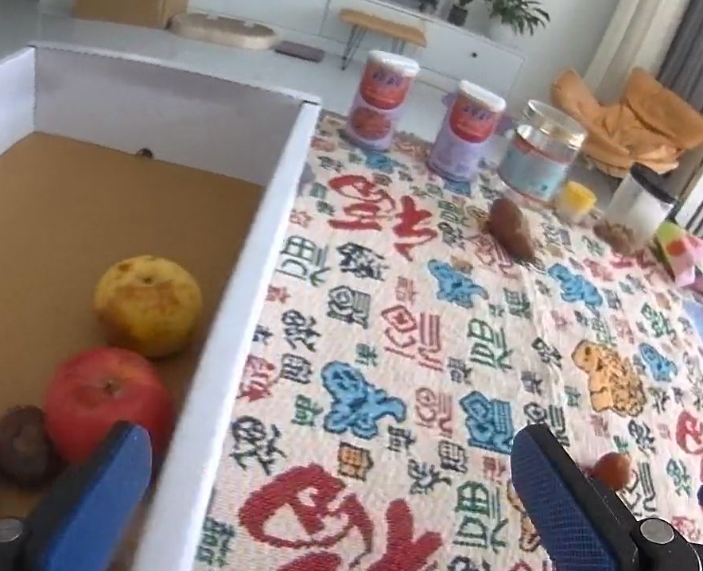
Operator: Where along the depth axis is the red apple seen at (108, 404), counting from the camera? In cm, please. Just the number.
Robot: 20.1
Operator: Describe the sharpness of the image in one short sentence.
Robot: The image is somewhat soft and lacks fine detail.
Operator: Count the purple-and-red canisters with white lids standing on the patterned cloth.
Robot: Two
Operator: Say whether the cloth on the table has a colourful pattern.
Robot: Yes, it does.
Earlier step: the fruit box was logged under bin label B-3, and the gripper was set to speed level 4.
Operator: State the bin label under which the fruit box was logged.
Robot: B-3
